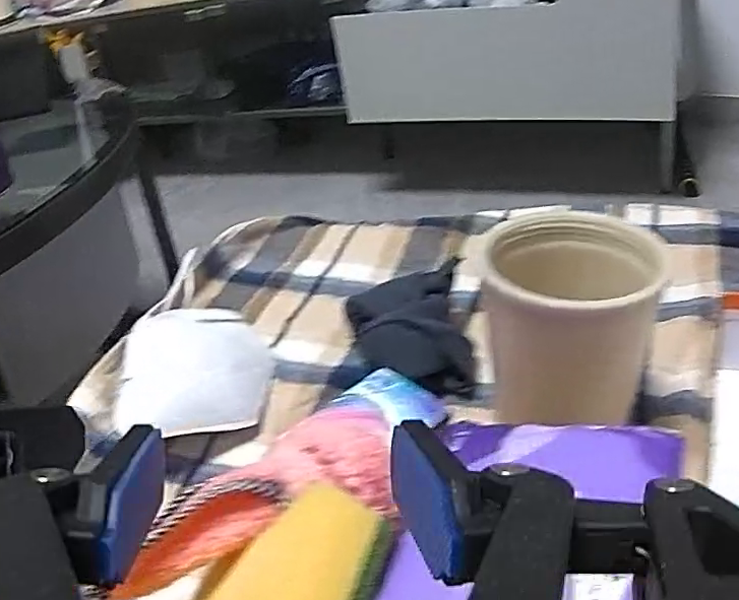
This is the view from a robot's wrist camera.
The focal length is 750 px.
**Pixel (389,188) and pixel (397,260): which is further from the camera?
A) pixel (389,188)
B) pixel (397,260)**
A

**Tell me the distance from the viewpoint to pixel (694,143).
A) 0.8 m
B) 1.6 m**
B

**how far away is pixel (453,306) from the camera in this shot
A) 0.5 m
B) 0.2 m
C) 0.9 m
D) 0.3 m**
A

